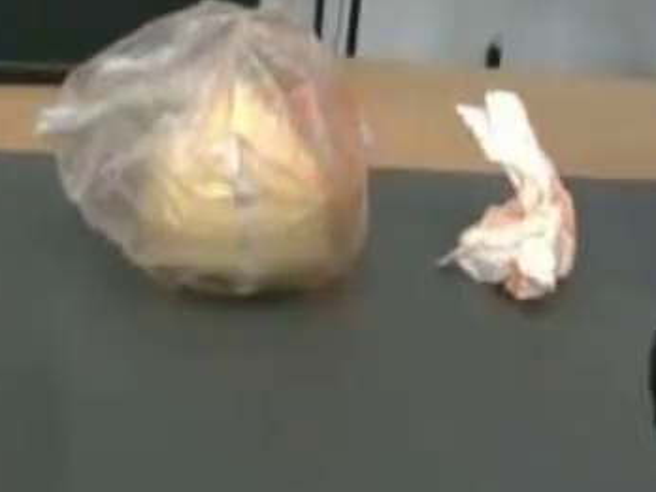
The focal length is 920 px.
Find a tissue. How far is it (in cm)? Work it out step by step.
Location: (515, 225)
Opposite edges: (503, 291), (525, 104)
Apparent size = sqrt((525 - 503)^2 + (291 - 104)^2) = 188 px
Physical size: about 7.9 cm
Distance = focal length * physical size / apparent size = 920 * 7.9 / 188 = 38.7 cm
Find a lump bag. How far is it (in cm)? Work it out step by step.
Location: (208, 153)
Opposite edges: (85, 221), (355, 101)
Apparent size = sqrt((355 - 85)^2 + (221 - 101)^2) = 295 px
Physical size: about 10.7 cm
Distance = focal length * physical size / apparent size = 920 * 10.7 / 295 = 33.4 cm
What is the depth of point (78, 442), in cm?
26.7
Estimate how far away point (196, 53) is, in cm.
33.8
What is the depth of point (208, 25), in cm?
34.4
